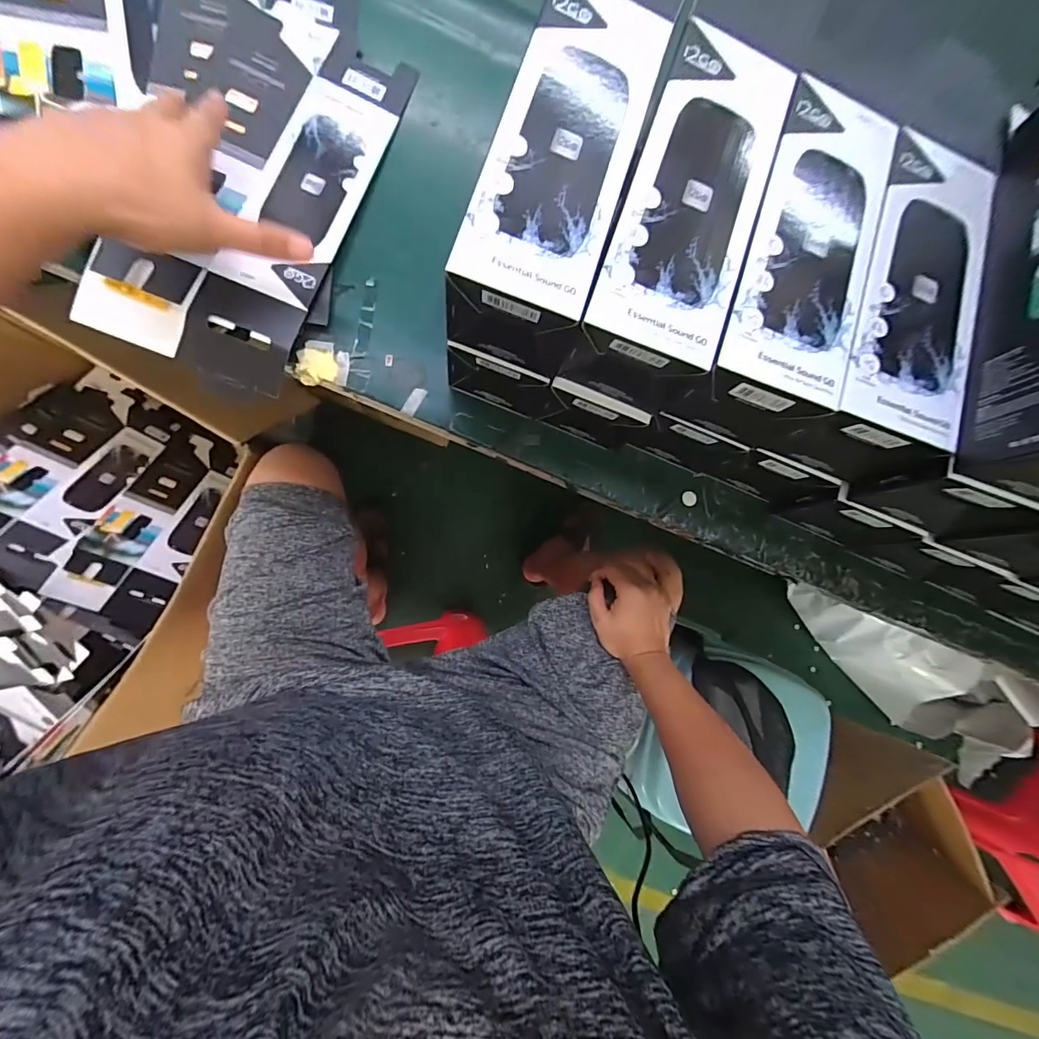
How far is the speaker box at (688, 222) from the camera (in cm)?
29.0
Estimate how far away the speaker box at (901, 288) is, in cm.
30.2
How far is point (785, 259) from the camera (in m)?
0.26
